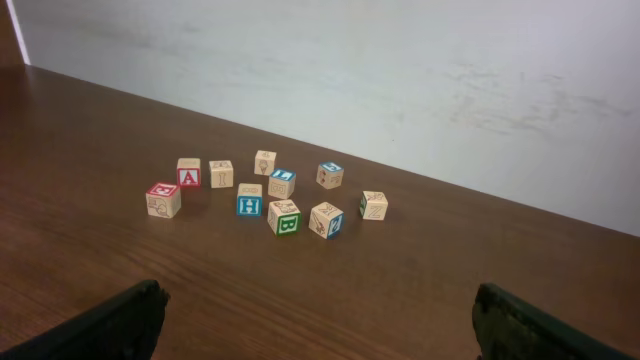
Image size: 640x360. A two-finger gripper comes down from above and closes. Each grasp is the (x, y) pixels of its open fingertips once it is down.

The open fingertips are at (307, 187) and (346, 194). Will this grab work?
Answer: No

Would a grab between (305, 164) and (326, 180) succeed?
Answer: No

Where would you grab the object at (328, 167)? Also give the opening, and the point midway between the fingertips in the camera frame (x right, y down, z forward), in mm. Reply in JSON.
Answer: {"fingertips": [[310, 176], [347, 183]], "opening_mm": 60, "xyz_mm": [19, 2, 524]}

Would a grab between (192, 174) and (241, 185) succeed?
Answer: No

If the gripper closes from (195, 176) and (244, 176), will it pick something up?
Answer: No

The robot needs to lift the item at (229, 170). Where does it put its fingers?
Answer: [[208, 172], [234, 188]]

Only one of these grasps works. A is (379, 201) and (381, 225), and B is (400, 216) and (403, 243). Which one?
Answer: A

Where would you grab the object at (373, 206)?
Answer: [[353, 210], [388, 212]]

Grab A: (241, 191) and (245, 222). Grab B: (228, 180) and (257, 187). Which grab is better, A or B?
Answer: A

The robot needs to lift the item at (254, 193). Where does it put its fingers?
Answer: [[228, 205], [268, 206]]

